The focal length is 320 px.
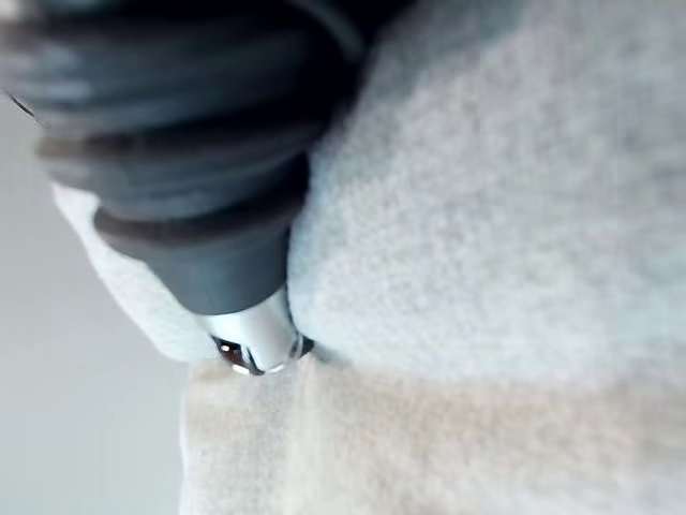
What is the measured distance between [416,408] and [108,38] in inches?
3.11

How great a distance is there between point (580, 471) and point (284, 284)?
63 mm

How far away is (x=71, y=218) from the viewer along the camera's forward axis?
0.077m

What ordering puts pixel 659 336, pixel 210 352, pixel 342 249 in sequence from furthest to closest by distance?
1. pixel 210 352
2. pixel 342 249
3. pixel 659 336

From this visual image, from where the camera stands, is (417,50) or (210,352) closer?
(417,50)

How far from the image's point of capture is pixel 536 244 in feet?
0.156

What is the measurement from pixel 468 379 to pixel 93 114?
0.252 ft

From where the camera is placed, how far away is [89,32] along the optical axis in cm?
3.8

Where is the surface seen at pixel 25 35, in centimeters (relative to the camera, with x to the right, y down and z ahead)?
(-3.9, -2.9, 3.9)

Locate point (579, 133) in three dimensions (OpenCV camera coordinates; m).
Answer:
(0.033, -0.018, 0.042)

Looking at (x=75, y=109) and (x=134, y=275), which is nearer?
(x=75, y=109)

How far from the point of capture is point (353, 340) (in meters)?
0.074

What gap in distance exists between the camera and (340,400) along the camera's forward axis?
8.1 cm

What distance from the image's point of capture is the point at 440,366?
2.54 inches

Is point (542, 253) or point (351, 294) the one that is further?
point (351, 294)

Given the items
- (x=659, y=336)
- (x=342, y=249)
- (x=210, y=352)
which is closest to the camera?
(x=659, y=336)

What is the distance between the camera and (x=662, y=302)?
41 mm

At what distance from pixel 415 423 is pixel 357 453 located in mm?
17

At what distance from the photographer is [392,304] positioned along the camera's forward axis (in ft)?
0.208

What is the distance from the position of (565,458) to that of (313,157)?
0.067 m

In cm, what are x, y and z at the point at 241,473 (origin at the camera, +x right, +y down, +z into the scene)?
(-2.7, 6.0, 9.5)

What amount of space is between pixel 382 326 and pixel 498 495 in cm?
3.4

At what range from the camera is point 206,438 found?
10.4cm
